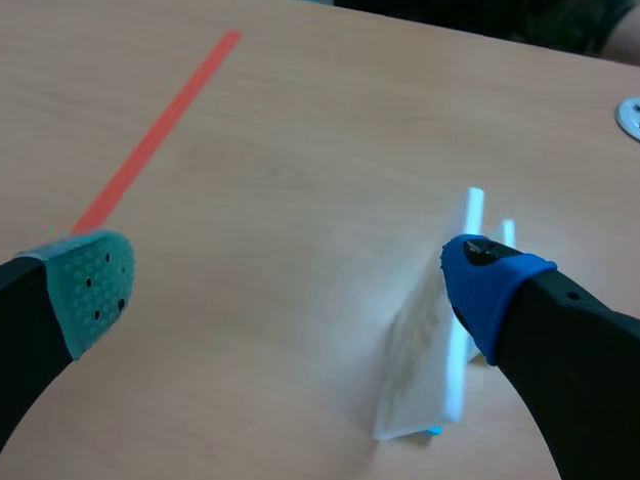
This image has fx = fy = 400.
I'd like the distance from the camera to pixel <138, 231>.
(A) 338 millimeters (B) 169 millimeters
Answer:
A
Of pixel <254, 258> and pixel <24, 24>, which one is farther from the camera?
(A) pixel <24, 24> (B) pixel <254, 258>
Answer:
A
So how far away from us is pixel <12, 171> in this picture?
(A) 371 millimeters (B) 741 millimeters
Answer:
A
